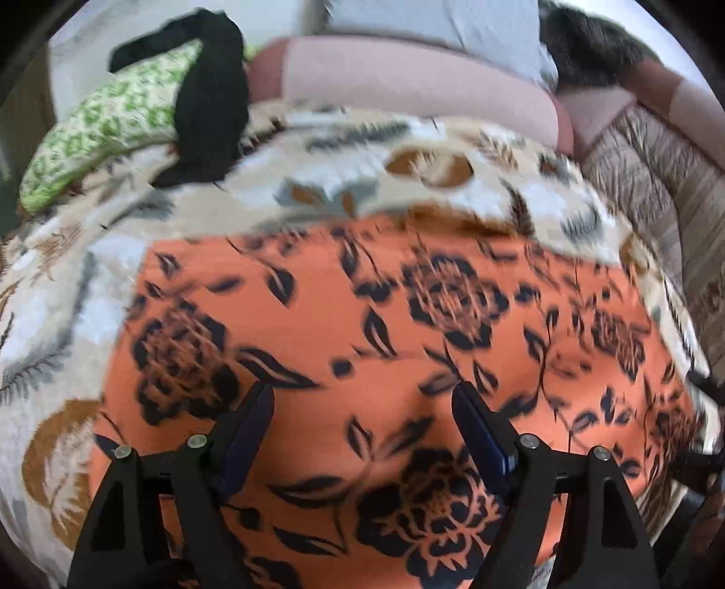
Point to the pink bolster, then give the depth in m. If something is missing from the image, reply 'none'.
(408, 86), 0.40m
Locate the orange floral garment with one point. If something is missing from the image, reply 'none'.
(362, 344)
